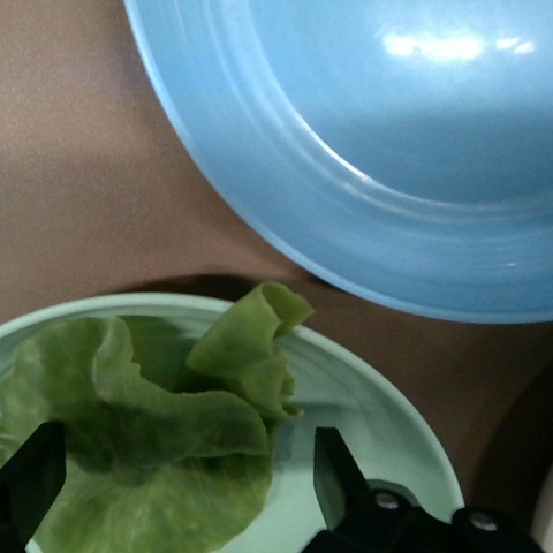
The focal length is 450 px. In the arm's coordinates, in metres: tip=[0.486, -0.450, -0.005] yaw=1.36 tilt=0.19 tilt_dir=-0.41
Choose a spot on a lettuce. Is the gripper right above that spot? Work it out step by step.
Lettuce: at (169, 446)
Going straight down, the gripper lands at: (189, 450)
Gap right in the image ≈ -0.004 m
Gap up in the image ≈ 0.014 m
Image right, in the arm's axes = (cos(yaw), sin(yaw)) = (cos(1.36), sin(1.36)) = (0.209, 0.978)
Image up, in the arm's axes = (-sin(yaw), cos(yaw)) = (-0.978, 0.209)
Move = gap right · image right + gap up · image up = -0.004 · (0.209, 0.978) + 0.014 · (-0.978, 0.209) = (-0.015, -0.001) m
Goal = tip + move = (0.486, -0.450) + (-0.015, -0.001) = (0.471, -0.451) m
Length of the move = √((-0.015)² + (-0.001)²) = 0.015 m
Lined up (within 0.02 m)? 0.015 < 0.02, so yes
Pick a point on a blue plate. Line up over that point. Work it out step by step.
Blue plate: at (394, 141)
Going straight down, the gripper lands at: (189, 450)
Gap right in the image ≈ 0.064 m
Gap up in the image ≈ 0.108 m
Image right, in the arm's axes = (cos(yaw), sin(yaw)) = (cos(1.36), sin(1.36)) = (0.209, 0.978)
Image up, in the arm's axes = (-sin(yaw), cos(yaw)) = (-0.978, 0.209)
Move = gap right · image right + gap up · image up = 0.064 · (0.209, 0.978) + 0.108 · (-0.978, 0.209) = (-0.092, 0.085) m
Goal = tip + move = (0.486, -0.450) + (-0.092, 0.085) = (0.394, -0.365) m
Length of the move = √((-0.092)² + 0.085²) = 0.125 m
Lined up to begin with (within 0.02 m)? 0.125 ≥ 0.02, so no
